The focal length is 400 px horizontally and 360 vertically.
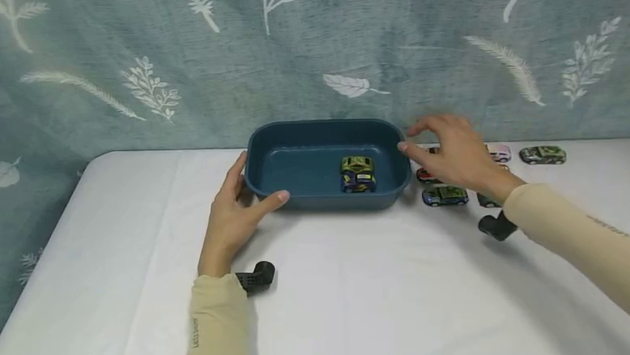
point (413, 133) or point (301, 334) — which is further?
point (413, 133)

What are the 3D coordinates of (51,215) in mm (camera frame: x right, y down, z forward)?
(-428, 69, 634)

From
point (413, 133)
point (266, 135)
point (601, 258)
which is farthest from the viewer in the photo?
point (266, 135)

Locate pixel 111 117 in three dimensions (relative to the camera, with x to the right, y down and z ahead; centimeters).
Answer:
(-34.4, -11.2, 64.9)

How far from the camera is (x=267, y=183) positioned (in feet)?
2.14

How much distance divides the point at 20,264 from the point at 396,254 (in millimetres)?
551

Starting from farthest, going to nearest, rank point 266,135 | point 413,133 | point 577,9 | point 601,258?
point 266,135
point 413,133
point 577,9
point 601,258

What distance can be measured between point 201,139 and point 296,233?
10.27 inches

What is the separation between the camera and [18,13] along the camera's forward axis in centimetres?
45.9

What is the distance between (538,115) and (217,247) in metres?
0.53

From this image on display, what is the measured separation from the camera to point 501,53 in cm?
52.7

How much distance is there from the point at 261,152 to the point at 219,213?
7.00 inches

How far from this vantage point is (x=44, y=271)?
0.58 metres

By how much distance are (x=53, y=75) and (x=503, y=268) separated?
690 mm

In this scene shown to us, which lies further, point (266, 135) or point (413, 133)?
point (266, 135)

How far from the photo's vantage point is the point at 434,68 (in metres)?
0.57

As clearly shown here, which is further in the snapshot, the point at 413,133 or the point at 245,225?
the point at 413,133

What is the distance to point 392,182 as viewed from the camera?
64.7 centimetres

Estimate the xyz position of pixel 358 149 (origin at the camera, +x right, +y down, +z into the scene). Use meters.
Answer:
(0.074, -0.053, 0.689)

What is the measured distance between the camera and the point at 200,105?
0.62m

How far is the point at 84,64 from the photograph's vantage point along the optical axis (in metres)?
0.54

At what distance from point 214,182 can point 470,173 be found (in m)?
0.40

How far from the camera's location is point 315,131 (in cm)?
70.6
